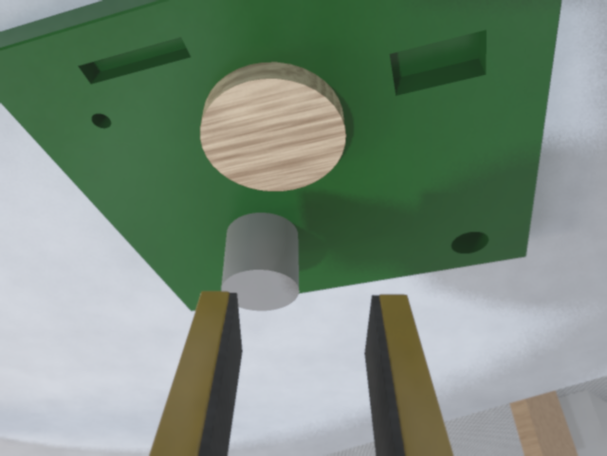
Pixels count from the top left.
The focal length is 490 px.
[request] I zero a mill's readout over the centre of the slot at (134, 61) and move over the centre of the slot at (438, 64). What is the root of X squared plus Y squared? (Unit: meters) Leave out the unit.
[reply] 0.075
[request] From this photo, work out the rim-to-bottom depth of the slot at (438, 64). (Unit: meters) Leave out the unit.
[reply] 0.007
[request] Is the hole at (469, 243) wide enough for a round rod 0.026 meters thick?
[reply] No
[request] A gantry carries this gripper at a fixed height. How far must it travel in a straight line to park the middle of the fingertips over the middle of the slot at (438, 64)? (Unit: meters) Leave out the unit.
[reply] 0.047
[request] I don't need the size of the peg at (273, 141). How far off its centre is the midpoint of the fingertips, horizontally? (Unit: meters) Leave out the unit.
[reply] 0.016
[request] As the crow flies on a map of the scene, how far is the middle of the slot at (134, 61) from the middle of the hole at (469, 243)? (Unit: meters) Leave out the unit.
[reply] 0.127
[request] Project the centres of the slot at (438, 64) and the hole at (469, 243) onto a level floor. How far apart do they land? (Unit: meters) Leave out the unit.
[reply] 0.078
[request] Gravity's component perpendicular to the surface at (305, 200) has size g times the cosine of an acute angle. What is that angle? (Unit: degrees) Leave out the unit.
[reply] 0
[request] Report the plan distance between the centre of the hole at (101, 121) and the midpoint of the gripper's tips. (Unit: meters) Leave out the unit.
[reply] 0.056
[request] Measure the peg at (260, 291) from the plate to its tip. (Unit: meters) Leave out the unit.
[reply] 0.023
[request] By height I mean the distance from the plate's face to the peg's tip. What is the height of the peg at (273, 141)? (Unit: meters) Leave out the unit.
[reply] 0.007
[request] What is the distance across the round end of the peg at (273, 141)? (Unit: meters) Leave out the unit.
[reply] 0.038
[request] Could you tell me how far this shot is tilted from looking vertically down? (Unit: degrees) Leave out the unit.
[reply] 51
